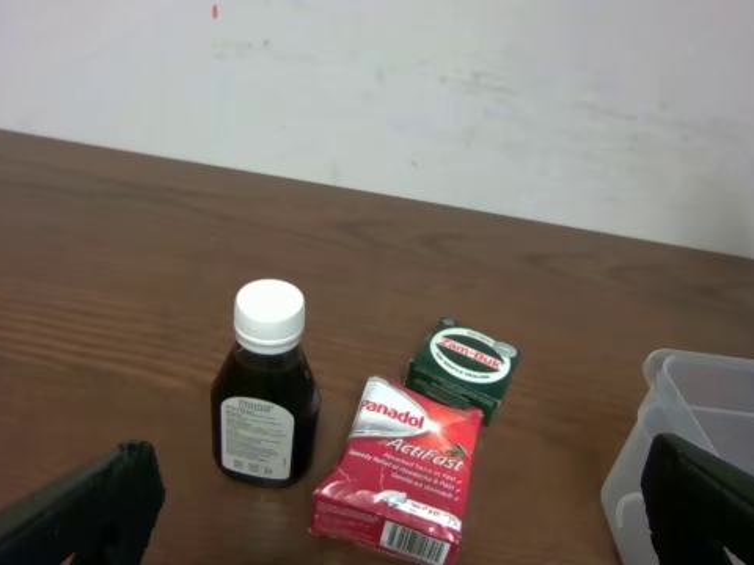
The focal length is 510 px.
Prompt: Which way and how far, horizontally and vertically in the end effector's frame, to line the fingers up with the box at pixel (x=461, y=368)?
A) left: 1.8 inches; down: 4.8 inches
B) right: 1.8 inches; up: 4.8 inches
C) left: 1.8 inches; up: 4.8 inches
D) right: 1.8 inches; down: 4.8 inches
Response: D)

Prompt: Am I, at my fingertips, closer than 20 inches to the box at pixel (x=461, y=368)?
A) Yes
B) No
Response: A)

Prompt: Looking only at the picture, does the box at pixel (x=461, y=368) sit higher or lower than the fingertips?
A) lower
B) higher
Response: B)

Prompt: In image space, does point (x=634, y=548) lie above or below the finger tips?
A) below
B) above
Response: A)

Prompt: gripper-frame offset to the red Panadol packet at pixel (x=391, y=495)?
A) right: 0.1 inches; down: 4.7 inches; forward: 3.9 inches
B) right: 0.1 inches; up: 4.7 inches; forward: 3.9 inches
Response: A)

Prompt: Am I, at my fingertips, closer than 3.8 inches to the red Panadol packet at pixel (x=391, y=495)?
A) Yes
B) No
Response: B)

